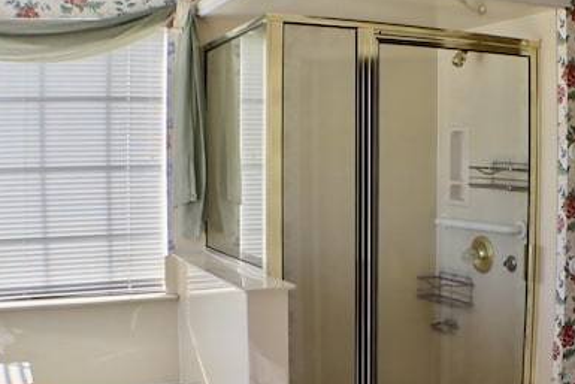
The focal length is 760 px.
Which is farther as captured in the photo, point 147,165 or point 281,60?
point 147,165

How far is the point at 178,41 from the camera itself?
325cm

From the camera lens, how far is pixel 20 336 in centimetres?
310

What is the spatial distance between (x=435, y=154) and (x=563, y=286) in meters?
0.75

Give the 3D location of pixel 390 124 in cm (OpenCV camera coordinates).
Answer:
(40, -26, 295)

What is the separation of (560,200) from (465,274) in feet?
1.65

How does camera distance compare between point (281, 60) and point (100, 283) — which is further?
point (100, 283)

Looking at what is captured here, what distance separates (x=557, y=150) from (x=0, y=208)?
2.25 metres

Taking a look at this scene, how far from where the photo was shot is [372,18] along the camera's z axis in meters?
3.03

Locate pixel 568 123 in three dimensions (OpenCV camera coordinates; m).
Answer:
(1.13, -0.28, 2.99)

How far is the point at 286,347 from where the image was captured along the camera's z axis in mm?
2432

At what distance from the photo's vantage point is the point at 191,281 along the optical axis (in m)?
2.96

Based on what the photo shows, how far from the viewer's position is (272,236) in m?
2.75

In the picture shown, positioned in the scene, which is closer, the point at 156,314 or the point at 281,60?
the point at 281,60

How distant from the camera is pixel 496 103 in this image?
311 cm

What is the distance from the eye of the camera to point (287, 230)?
9.12 feet

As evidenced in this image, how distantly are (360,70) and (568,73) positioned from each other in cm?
87

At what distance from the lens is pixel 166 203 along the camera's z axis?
3.30 meters

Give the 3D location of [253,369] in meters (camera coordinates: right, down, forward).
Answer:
(-0.11, 0.56, 2.39)

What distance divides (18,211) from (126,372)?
2.62 feet

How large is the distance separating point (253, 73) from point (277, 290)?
87 cm
